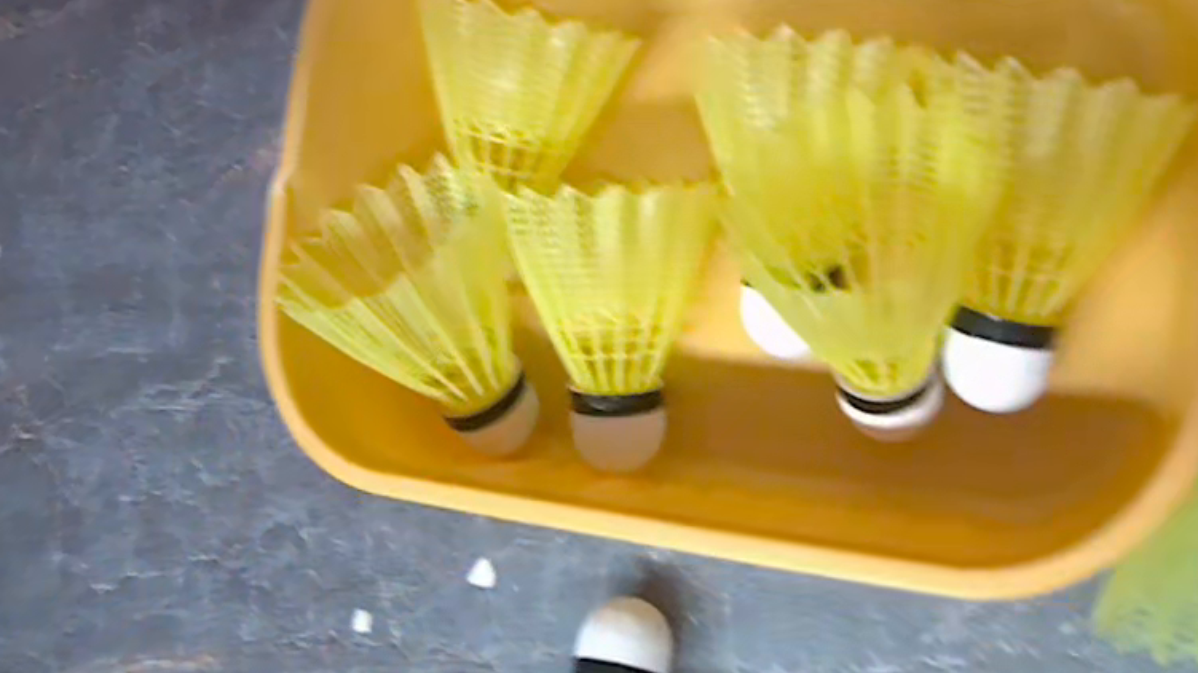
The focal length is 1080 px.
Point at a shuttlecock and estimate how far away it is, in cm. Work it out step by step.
Location: (413, 276)
Endpoints: (387, 375), (500, 213)
Size in pixels = sqrt((500 - 387)**2 + (375 - 213)**2) = 198 px
True size ~ 5.1 cm
Distance = focal length * true size / size in pixels = 1080 * 5.1 / 198 = 27.8 cm
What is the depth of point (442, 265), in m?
0.270
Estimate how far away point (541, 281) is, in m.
0.283
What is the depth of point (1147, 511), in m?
0.208
